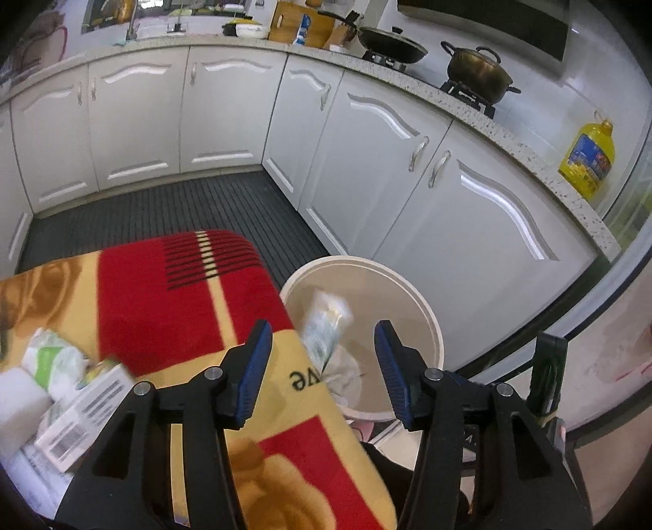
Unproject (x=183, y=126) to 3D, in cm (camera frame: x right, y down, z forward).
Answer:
(-63.4, -64.4, 88.7)

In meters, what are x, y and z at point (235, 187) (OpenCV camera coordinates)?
(-0.448, -0.406, 1.188)

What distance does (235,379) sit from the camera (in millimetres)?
78

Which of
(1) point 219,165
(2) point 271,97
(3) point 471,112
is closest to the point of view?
(3) point 471,112

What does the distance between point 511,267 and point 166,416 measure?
0.60 metres

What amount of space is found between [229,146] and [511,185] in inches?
47.73

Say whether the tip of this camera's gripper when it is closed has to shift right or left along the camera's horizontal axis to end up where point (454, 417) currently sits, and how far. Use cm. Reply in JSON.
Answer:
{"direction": "right", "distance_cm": 3.8}

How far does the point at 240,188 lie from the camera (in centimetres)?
119.6

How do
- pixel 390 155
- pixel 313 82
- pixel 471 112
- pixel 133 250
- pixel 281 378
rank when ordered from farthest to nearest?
pixel 313 82 → pixel 390 155 → pixel 471 112 → pixel 133 250 → pixel 281 378

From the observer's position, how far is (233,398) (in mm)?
70

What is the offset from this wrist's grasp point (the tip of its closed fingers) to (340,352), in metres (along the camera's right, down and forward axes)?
(0.041, 0.164, 0.428)

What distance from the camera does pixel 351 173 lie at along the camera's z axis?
2.544 ft

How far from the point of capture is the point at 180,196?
3.389ft

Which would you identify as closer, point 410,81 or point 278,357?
point 278,357

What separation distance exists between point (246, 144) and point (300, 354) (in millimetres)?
1243

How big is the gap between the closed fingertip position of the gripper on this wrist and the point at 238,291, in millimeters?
135

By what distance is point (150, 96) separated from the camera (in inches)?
26.62

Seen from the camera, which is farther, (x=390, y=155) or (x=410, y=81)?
(x=390, y=155)

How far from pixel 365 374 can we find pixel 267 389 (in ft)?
1.30

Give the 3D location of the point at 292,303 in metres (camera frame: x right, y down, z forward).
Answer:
(-0.045, 0.054, 0.376)

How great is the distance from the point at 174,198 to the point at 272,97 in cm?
68.3

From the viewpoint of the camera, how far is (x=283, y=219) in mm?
1112

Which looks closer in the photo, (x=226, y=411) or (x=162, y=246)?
(x=226, y=411)

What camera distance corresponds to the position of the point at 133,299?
19.0cm

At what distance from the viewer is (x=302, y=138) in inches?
37.08

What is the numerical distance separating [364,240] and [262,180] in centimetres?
75.6

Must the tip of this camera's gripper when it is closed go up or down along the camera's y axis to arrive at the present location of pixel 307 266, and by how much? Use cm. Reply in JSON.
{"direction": "up", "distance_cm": 3.6}
